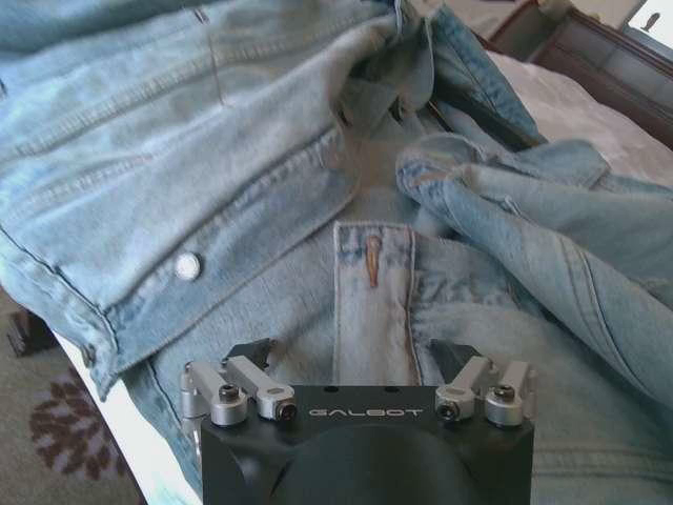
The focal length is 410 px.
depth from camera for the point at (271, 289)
23.7 cm.
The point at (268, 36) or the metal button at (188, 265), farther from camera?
The point at (268, 36).
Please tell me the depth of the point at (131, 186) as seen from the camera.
23.9 cm.
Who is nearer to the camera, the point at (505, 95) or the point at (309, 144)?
The point at (309, 144).
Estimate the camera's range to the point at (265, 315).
23.1 cm.
